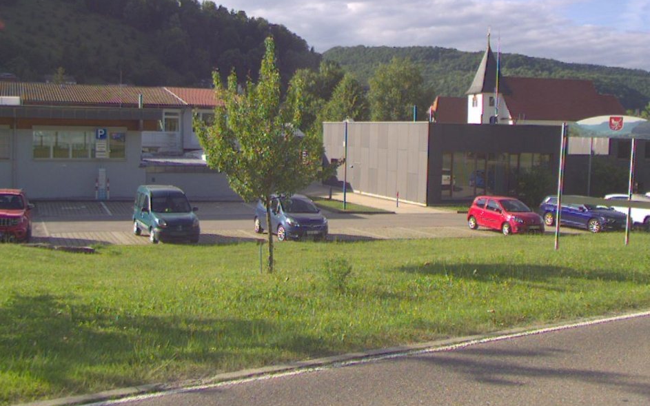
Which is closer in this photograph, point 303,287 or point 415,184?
point 303,287

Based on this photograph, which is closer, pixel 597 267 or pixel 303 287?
pixel 303 287

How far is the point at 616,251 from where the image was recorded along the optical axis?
15.2m

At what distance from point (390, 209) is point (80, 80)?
1402 inches

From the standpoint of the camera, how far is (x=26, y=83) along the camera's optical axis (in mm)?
54644

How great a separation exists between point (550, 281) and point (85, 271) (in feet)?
27.2

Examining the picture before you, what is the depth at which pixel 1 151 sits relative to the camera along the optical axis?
33.8 metres

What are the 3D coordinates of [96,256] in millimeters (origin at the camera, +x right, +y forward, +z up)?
(-5783, 16743, -1294)

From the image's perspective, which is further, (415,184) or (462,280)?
(415,184)

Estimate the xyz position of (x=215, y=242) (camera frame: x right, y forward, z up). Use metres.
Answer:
(-3.53, 21.53, -1.21)

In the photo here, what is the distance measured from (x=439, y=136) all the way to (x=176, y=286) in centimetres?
3431

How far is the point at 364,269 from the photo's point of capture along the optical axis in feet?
39.2

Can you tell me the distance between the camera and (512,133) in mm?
44857

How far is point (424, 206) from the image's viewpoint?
3920cm

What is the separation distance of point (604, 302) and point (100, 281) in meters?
7.29

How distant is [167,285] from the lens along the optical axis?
10124 millimetres

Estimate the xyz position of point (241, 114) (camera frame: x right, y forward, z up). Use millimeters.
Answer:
(-1571, 12493, 1598)

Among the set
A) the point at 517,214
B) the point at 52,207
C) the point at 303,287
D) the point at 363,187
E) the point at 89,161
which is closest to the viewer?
the point at 303,287

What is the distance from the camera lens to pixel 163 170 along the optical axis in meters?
37.9

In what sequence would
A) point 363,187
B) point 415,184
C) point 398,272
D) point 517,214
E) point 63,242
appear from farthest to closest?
point 363,187
point 415,184
point 517,214
point 63,242
point 398,272

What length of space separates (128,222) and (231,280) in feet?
58.0

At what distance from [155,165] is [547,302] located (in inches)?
1269

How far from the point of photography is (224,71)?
1378 centimetres
